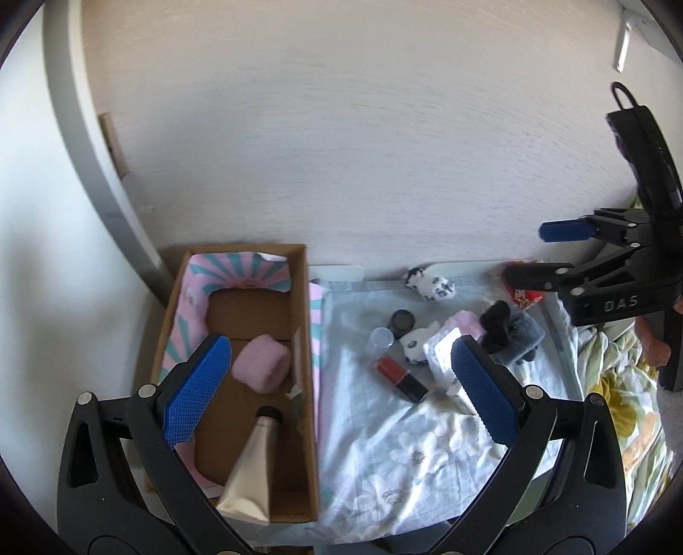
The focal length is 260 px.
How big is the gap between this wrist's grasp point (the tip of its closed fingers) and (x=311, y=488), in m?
0.18

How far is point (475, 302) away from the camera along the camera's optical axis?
43.6 centimetres

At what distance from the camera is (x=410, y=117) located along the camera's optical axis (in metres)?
0.23

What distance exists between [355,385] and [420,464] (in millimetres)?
150

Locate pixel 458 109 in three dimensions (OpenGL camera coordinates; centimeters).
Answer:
(12.1, 16.2, -21.4)

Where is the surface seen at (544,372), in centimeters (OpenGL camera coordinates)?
(38.0, -19.3, -34.9)

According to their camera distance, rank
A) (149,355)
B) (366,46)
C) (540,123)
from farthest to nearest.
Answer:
(149,355) → (540,123) → (366,46)

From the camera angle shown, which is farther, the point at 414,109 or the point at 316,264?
the point at 316,264

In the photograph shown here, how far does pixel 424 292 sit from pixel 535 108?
321 millimetres

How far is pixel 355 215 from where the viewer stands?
323 millimetres

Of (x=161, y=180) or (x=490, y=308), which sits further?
(x=490, y=308)

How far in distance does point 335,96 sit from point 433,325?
0.34 m

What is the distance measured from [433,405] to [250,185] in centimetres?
37.1

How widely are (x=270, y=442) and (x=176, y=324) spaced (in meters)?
0.18

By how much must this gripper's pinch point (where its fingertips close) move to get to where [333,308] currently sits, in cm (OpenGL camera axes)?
(-1.1, -2.8, -27.7)

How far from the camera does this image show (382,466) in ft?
0.88

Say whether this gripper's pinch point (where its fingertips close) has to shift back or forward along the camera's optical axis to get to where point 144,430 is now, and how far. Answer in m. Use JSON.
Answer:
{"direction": "back", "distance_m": 0.084}

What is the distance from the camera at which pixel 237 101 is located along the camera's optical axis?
19.5cm

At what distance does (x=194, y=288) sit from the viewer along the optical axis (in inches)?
13.00

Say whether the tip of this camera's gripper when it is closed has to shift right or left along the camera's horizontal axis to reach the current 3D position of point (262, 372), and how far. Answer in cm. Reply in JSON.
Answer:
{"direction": "left", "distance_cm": 9.4}

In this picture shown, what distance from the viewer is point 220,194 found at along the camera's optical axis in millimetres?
266

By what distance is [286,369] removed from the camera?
317 mm

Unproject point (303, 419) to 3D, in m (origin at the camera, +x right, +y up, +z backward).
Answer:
(-0.036, -0.151, -0.229)

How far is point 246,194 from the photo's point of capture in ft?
0.89

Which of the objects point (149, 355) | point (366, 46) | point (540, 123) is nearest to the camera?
point (366, 46)

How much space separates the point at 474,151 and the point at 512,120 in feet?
0.22

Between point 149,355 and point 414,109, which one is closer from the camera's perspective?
point 414,109
